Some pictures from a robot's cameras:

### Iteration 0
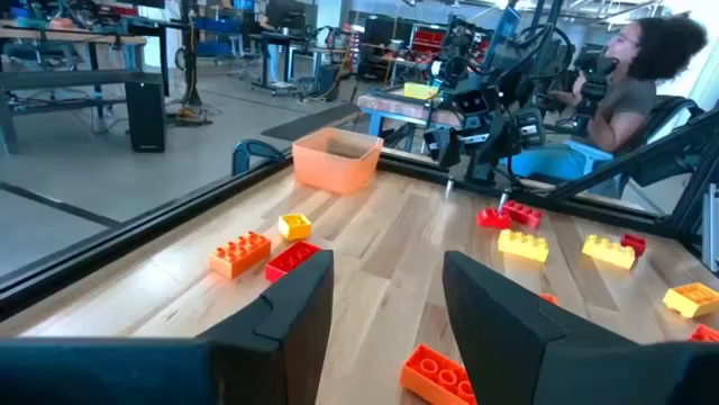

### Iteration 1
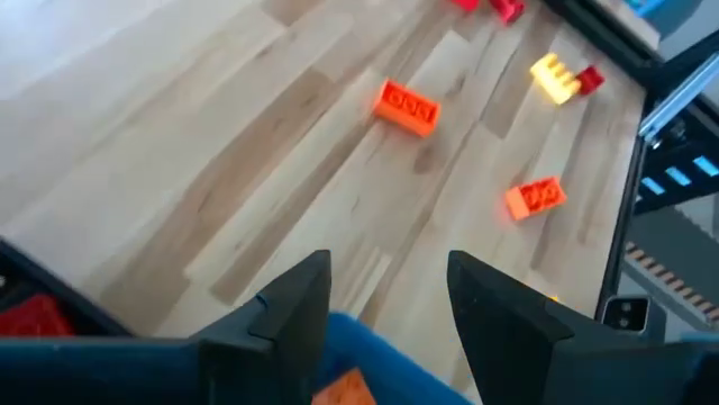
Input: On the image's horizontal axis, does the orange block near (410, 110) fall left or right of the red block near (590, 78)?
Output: left
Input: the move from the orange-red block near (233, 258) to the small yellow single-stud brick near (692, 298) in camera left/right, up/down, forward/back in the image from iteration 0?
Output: 53.0 centimeters right; 5.6 centimeters down; 4.9 centimeters forward
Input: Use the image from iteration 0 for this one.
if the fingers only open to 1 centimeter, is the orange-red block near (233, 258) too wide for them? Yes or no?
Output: yes
